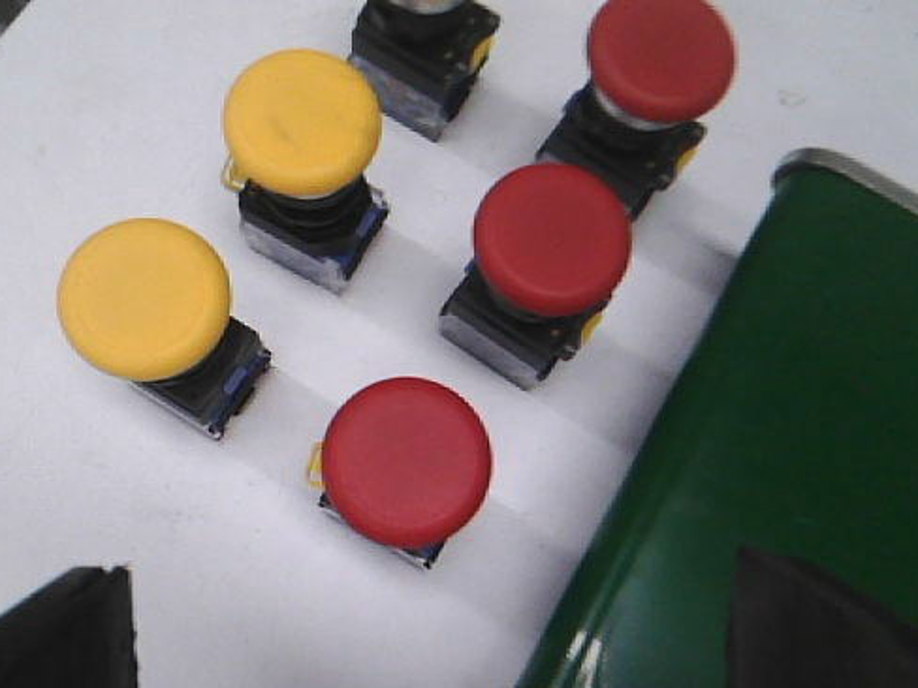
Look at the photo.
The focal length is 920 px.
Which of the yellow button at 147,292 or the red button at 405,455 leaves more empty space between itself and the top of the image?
the red button

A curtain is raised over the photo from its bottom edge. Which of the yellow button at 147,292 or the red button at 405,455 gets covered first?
the red button

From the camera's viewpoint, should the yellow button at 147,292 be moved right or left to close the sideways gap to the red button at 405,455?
right

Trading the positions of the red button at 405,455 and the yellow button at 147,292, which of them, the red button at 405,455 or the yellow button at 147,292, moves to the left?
the red button

